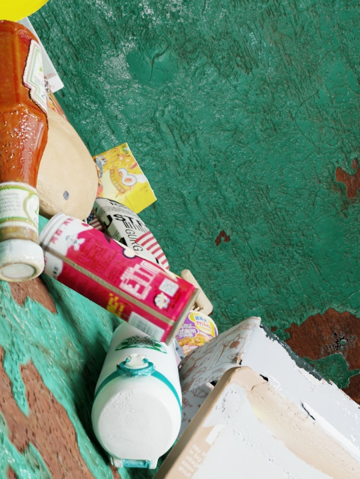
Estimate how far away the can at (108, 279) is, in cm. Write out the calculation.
Edges: (40, 234), (185, 318)
Actual size parallel to the image plane ≈ 13.7 cm
Apparent size = sqrt((185 - 40)^2 + (318 - 234)^2) = 168 px
Focal length ≈ 610 px
Depth = focal length * actual size / apparent size = 610 * 13.7 / 168 = 49.7 cm
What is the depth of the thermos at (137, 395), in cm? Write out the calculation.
Edges: (152, 338), (119, 468)
Actual size parallel to the image plane ≈ 11.0 cm
Apparent size = sqrt((152 - 119)^2 + (468 - 338)^2) = 134 px
Depth = focal length * actual size / apparent size = 610 * 11.0 / 134 = 50.1 cm
